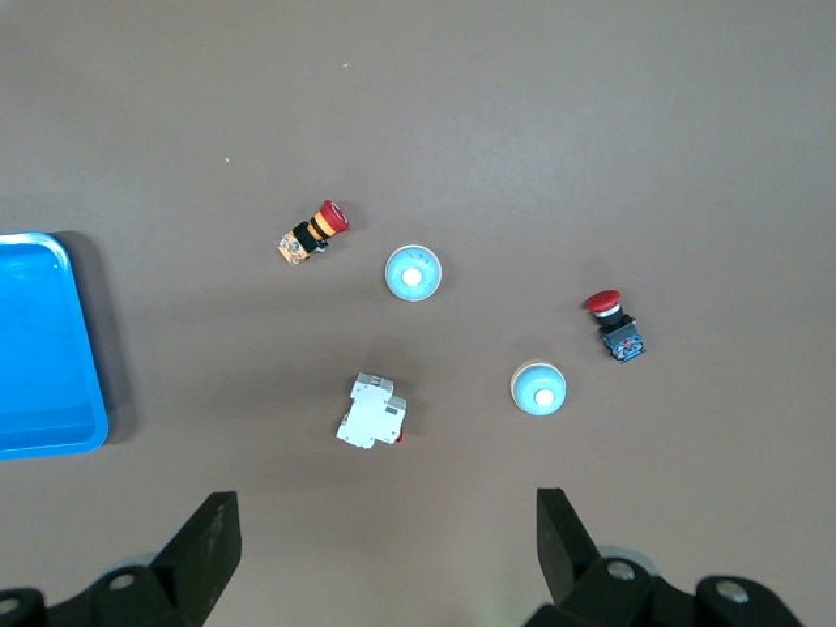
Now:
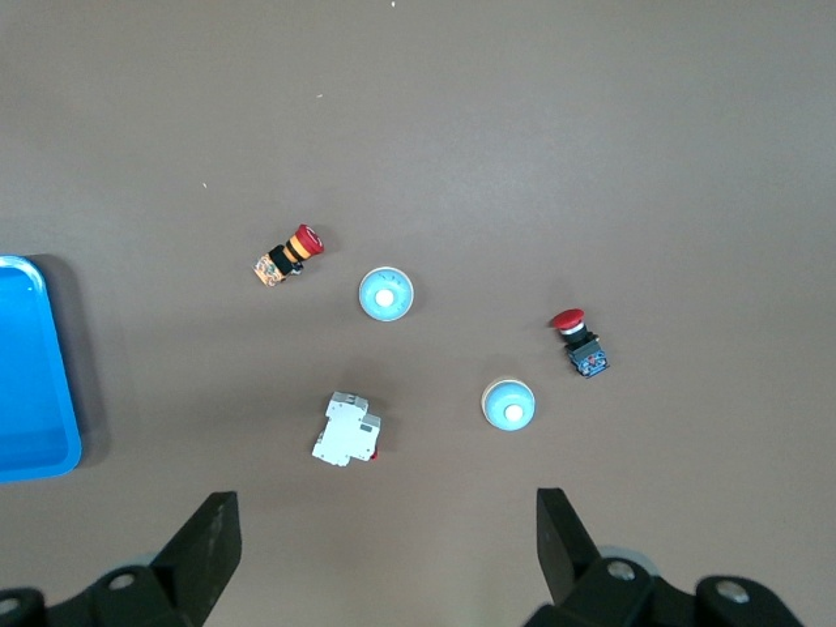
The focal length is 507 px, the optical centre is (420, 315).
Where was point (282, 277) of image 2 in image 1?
[307, 255]
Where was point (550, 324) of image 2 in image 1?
[584, 306]
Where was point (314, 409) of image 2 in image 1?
[338, 390]
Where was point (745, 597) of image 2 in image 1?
on the gripper
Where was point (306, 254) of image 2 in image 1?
[331, 231]
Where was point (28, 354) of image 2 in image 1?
[55, 331]
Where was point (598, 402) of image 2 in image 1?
[633, 388]
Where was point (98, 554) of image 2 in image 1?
[126, 529]
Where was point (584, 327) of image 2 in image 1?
[620, 309]
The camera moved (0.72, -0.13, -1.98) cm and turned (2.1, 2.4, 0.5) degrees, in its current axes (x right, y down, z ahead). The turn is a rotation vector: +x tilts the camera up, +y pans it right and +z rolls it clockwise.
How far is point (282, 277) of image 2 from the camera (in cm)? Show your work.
In image 1: (307, 255)
Lens distortion: small
Corrected for the turn = (307, 255) rotated by (-2.1, -2.4, -0.5) degrees = (284, 274)
Shift in y = 274 − 277 = -3 px, too small to triangulate
Depth ≈ 57.0 cm
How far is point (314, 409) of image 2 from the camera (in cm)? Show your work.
In image 1: (338, 390)
Lens distortion: small
Corrected for the turn = (338, 390) rotated by (-2.1, -2.4, -0.5) degrees = (316, 411)
Shift in x = 316 − 314 = 2 px, too small to triangulate
Depth ≈ 62.5 cm
